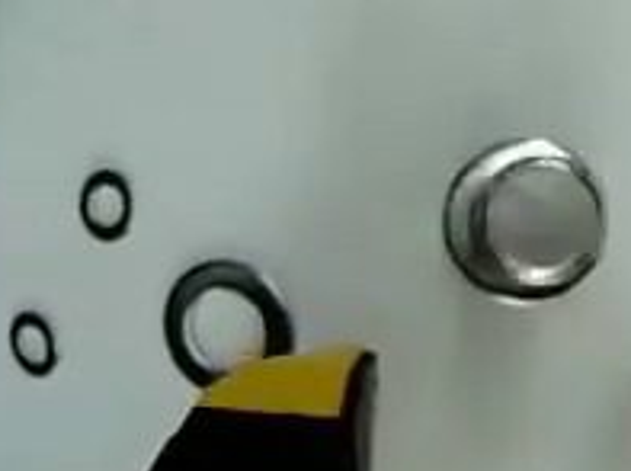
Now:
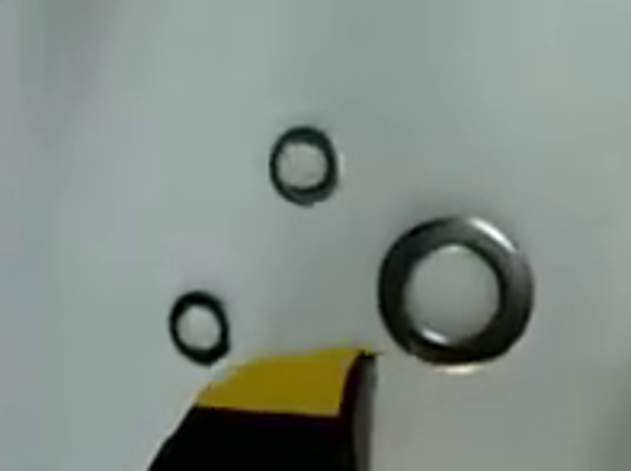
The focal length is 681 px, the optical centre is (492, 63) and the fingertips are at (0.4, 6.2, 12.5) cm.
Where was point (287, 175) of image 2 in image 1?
[93, 213]
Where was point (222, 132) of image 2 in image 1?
[49, 171]
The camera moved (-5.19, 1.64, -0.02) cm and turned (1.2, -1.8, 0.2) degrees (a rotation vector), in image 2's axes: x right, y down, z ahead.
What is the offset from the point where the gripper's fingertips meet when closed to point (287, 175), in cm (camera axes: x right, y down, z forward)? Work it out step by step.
Same point in image 1: (93, 213)
Lens distortion: too large to triangulate
Estimated depth ≈ 16.1 cm
Right of the camera ≈ -5.1 cm
Down from the camera ≈ 2.7 cm
From the fingertips = (right, down, depth) − fingertips = (-5.1, 2.7, 16.1) − (0.4, 6.2, 12.5) = (-5.5, -3.5, 3.6) cm
Between the fingers? no
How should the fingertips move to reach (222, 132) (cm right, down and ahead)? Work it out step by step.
Same point in image 1: (49, 171)
Lens distortion: too large to triangulate
Estimated depth ≈ 16.4 cm
Right of the camera ≈ -6.9 cm
Down from the camera ≈ 1.8 cm
From the fingertips = (right, down, depth) − fingertips = (-6.9, 1.8, 16.4) − (0.4, 6.2, 12.5) = (-7.3, -4.4, 3.9) cm
Between the fingers? no
